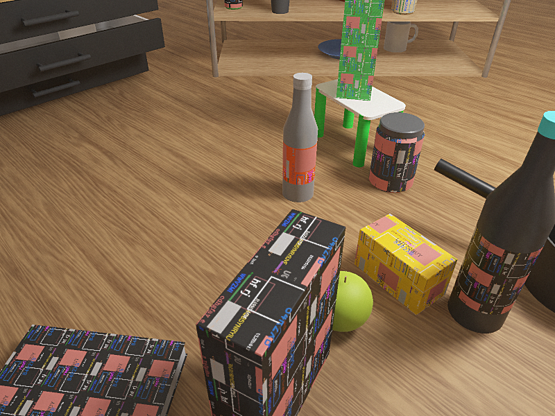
Of the bottle @ (508, 238) and the box @ (404, 263), the one farther from the camera is the box.
From the camera's viewpoint, the farther of the spot at pixel (53, 353) and the spot at pixel (447, 240) is the spot at pixel (447, 240).
The spot at pixel (189, 91) is at a depth of 48.1 in.
The spot at pixel (200, 129) is farther from the camera than the spot at pixel (350, 50) by 7.9 in.
The spot at pixel (473, 306) is at a depth of 22.8 in.
